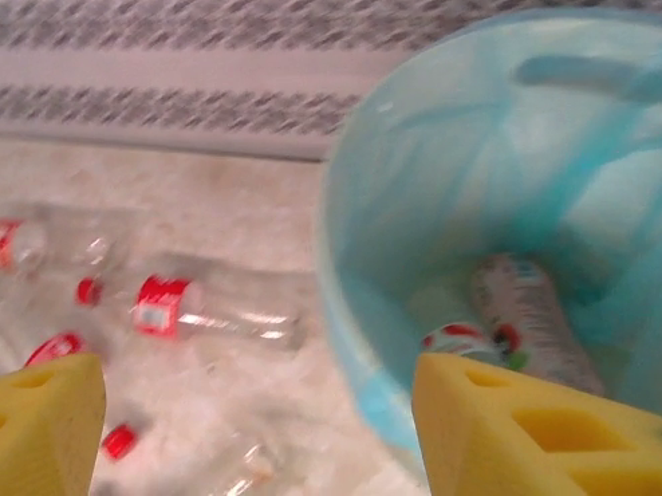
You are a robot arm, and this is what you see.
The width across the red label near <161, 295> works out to 0.044 meters.
